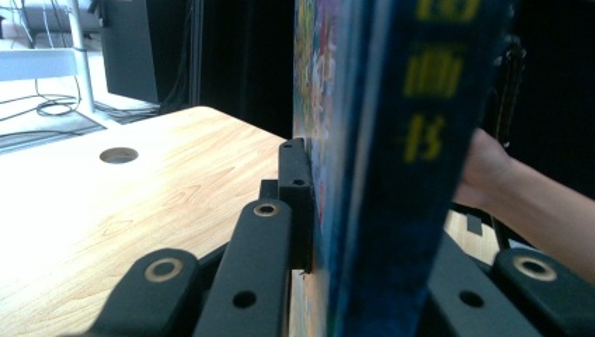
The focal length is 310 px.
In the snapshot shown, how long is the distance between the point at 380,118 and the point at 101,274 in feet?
1.020

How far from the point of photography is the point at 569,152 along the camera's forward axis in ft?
3.486

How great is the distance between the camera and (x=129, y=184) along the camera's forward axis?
378mm

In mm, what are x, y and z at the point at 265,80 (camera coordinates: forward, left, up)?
(1518, 158, 439)

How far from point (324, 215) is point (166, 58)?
1758mm

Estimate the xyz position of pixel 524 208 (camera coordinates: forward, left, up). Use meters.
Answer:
(0.256, -0.192, -0.034)

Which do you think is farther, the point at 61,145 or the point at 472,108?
the point at 61,145

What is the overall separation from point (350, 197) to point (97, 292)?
289mm

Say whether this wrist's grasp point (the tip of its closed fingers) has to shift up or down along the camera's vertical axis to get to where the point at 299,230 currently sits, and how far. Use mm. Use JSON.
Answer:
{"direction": "down", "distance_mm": 23}

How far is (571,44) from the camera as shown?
96.3 centimetres

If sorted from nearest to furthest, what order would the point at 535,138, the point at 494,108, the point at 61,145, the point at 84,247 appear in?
the point at 494,108, the point at 84,247, the point at 61,145, the point at 535,138

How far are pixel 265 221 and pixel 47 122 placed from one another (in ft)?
6.519

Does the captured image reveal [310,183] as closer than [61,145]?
Yes

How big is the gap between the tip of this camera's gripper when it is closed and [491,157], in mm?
208

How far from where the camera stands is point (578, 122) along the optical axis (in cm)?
102.2

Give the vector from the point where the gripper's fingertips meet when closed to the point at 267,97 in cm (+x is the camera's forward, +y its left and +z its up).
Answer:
(146.1, 16.0, 36.2)

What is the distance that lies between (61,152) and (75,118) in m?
1.554

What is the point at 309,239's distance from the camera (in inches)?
3.48

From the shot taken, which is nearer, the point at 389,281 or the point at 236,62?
the point at 389,281

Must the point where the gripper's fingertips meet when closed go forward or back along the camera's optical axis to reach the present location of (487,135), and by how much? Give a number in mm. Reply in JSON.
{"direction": "forward", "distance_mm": 142}

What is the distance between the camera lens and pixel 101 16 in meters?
1.615

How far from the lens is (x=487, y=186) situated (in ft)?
0.850

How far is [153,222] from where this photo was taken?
0.331 meters

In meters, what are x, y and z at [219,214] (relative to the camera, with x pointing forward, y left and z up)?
(0.363, 0.093, -0.054)

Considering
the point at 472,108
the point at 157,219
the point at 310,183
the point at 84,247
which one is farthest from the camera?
the point at 157,219

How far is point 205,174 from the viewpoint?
1.398ft

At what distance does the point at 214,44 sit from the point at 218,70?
0.131m
